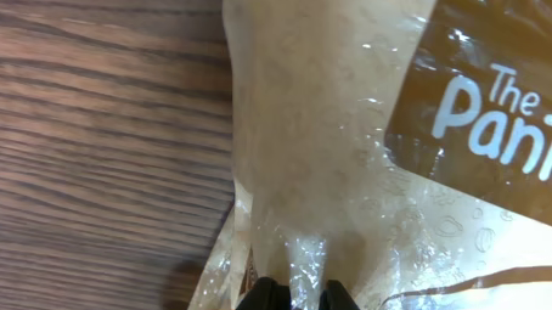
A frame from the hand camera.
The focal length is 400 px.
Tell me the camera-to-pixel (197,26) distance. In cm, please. approximately 11.0 cm
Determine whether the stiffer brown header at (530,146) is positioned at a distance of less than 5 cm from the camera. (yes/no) no
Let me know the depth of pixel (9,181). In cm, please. approximately 13.7 cm
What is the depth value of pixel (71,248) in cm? approximately 14.5 cm
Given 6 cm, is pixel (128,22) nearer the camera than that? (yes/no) no
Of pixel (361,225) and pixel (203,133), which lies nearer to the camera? pixel (361,225)
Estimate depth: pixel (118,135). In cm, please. approximately 12.6 cm
